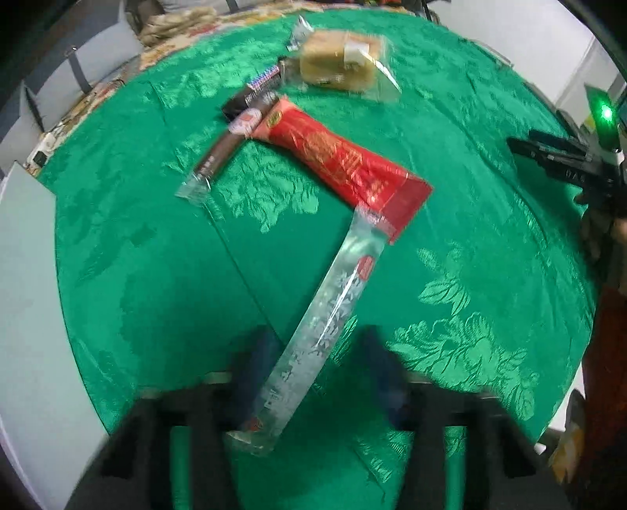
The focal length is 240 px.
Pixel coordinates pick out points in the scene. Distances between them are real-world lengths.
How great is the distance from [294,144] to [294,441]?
0.199 m

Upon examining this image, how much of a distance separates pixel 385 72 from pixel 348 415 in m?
0.273

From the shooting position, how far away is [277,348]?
13.6 centimetres

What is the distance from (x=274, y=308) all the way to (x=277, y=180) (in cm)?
9.2

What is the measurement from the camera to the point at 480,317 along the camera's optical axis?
0.139 meters

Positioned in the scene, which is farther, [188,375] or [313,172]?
[313,172]

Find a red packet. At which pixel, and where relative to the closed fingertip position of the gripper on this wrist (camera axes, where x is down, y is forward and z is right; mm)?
[345, 165], offset (-104, 20, 20)

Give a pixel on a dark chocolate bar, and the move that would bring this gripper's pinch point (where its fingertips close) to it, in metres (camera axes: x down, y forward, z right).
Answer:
(255, 92), offset (-0.203, 0.050, -0.058)

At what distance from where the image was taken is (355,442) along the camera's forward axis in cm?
11.9

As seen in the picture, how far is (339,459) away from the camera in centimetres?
11.5

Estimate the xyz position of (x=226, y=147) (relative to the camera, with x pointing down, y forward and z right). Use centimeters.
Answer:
(-9.4, 16.0, -6.9)

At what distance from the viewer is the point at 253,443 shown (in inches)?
4.61

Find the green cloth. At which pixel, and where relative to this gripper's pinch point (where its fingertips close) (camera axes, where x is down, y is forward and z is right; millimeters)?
(157, 275), offset (-31, 17, -115)

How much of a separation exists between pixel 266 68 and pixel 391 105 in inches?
6.50

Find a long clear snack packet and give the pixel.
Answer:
[329, 314]

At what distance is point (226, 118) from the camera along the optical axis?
190 millimetres

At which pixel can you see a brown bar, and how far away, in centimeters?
(220, 157), 15.9 centimeters

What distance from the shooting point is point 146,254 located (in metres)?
0.152

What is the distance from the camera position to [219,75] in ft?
0.722

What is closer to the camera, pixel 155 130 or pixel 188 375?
pixel 188 375

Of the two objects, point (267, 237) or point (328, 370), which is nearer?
point (328, 370)

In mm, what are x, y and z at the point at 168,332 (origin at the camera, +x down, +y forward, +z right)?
(42, 137, -100)
